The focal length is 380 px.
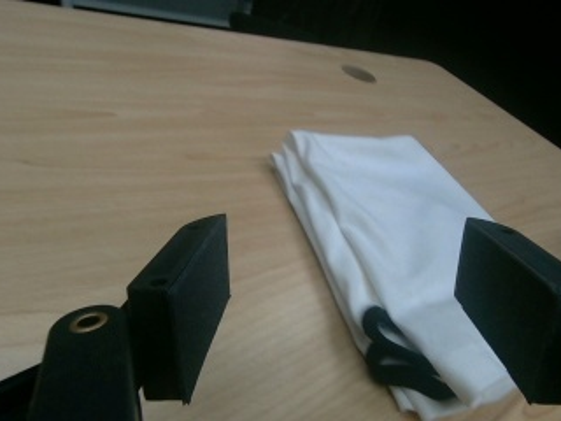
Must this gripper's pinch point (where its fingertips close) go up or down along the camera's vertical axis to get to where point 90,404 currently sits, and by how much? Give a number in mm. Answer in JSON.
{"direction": "down", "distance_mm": 17}

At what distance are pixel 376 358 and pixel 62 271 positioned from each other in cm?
14.6

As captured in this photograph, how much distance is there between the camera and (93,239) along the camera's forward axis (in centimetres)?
19.3

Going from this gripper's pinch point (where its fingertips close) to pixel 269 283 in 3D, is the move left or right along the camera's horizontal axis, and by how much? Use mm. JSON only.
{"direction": "left", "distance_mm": 23}

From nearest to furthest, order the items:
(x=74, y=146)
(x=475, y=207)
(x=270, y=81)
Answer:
1. (x=74, y=146)
2. (x=475, y=207)
3. (x=270, y=81)

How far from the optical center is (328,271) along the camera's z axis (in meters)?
0.208

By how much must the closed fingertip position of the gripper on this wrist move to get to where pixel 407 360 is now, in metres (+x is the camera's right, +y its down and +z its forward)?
(0.039, 0.059, 0.052)

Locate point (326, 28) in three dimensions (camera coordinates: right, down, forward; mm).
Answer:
(198, -764, 1590)

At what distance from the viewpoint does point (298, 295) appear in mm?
200

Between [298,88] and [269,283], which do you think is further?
[298,88]

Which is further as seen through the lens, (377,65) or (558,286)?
(377,65)

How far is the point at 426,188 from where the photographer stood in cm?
28.5

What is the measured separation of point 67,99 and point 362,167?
21.3 centimetres

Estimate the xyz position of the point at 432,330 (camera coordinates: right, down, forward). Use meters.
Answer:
(0.072, 0.057, 0.175)

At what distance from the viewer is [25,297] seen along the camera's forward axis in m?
0.163

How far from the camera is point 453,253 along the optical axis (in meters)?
0.220

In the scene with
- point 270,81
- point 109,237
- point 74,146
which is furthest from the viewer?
point 270,81

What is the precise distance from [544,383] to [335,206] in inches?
6.55

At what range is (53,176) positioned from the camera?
0.714 feet

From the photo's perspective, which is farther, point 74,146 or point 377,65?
point 377,65

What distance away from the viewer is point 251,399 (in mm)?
155

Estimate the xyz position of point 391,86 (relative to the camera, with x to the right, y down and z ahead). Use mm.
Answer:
(149, -165, 499)

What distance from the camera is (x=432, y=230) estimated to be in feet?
0.756

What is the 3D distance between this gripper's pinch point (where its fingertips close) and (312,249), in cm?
11.7

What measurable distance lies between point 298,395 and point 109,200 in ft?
0.466

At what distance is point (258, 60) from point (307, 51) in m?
0.103

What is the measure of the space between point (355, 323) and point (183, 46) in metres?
0.343
